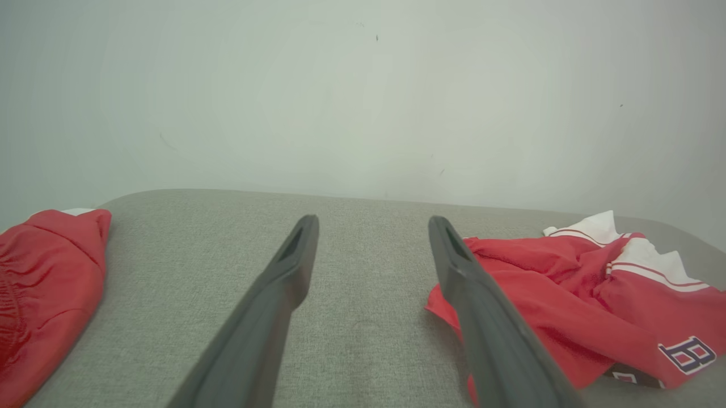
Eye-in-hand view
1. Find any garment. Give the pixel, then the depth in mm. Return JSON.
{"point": [568, 300], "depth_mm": 214}
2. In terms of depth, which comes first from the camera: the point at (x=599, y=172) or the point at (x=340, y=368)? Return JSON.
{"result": "point at (x=340, y=368)"}
